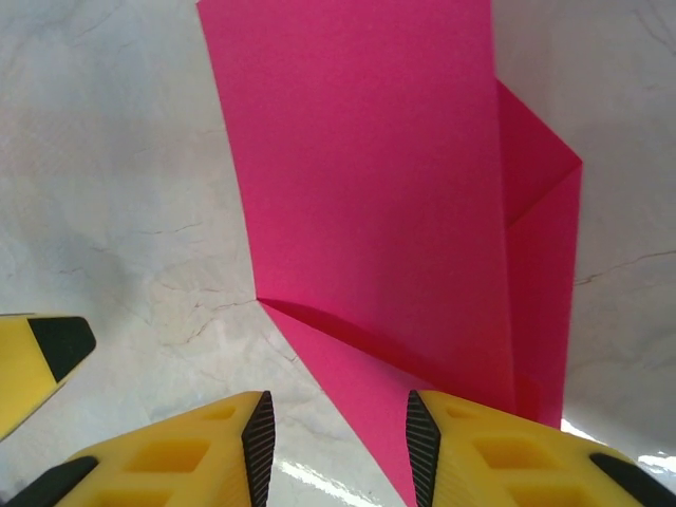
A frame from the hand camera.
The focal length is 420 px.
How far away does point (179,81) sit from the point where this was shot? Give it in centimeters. 15.2cm
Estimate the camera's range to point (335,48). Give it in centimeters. 11.2cm
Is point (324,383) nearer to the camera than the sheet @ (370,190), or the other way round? the sheet @ (370,190)
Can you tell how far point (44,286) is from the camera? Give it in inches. 9.6in
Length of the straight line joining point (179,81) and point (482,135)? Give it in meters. 0.114m
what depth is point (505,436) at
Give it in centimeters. 6.9cm
